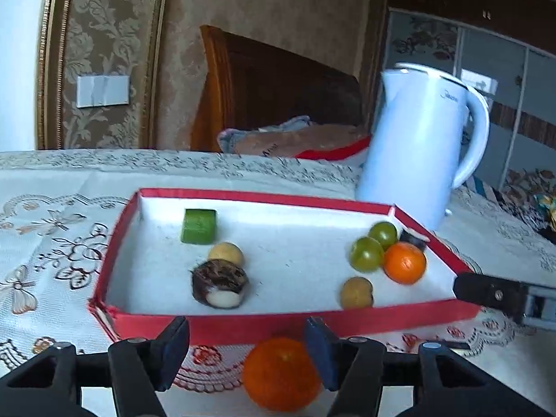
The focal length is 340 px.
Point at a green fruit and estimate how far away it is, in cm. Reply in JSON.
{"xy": [365, 256], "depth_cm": 29.9}
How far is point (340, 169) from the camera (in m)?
0.676
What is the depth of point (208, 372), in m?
0.190
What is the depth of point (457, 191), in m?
0.708
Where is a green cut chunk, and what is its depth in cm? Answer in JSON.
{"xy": [199, 221], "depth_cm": 30.3}
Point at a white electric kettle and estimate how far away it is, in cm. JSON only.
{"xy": [410, 170], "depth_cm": 42.7}
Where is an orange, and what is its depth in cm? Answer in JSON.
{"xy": [279, 377], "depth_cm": 16.4}
